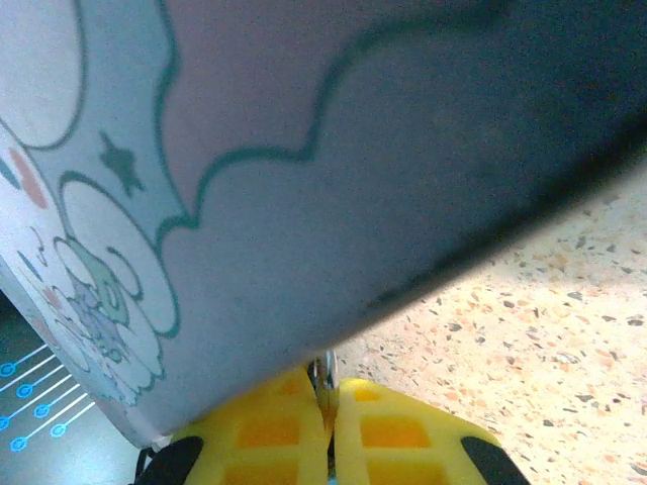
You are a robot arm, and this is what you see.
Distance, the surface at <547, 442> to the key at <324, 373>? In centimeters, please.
My estimate is 8.8 cm.
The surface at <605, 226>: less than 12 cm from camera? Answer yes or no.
yes
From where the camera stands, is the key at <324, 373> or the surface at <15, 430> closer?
Looks like the key at <324, 373>.
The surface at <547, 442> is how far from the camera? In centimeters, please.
12.2 cm or so.
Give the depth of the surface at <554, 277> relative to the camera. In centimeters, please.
Close to 9.4 cm.
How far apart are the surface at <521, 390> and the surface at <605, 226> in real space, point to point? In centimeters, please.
It's about 6.0 cm.
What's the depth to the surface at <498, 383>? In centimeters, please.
Roughly 12.2 cm from the viewpoint.
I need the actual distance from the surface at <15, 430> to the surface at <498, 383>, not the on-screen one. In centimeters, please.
Roughly 63.7 cm.
